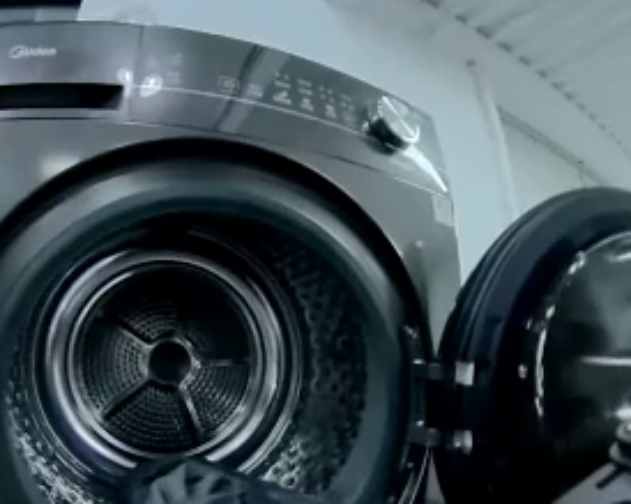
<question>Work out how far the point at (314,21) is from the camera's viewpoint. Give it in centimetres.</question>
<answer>171.0 cm</answer>
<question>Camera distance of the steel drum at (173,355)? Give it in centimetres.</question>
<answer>66.8 cm</answer>
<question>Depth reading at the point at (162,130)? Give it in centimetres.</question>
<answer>27.7 cm</answer>
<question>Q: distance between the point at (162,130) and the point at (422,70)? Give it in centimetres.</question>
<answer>211.2 cm</answer>
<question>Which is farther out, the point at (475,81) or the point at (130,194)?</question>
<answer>the point at (475,81)</answer>
